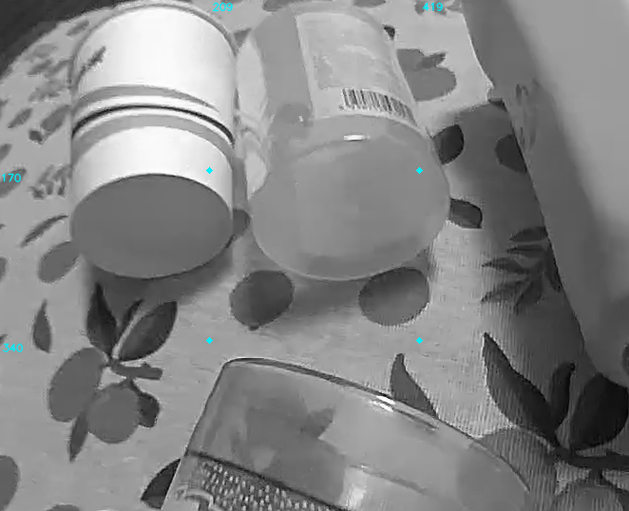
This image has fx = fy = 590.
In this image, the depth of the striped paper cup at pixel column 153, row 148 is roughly 6.4in.
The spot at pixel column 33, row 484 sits 6.2in from the camera.
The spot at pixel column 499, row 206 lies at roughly 7.3in from the camera.
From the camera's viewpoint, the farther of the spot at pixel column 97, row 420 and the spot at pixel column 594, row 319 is the spot at pixel column 97, row 420.
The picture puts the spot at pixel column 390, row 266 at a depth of 6.9in.
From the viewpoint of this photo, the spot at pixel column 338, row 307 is 6.8in away.
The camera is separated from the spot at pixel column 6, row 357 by 7.7in.
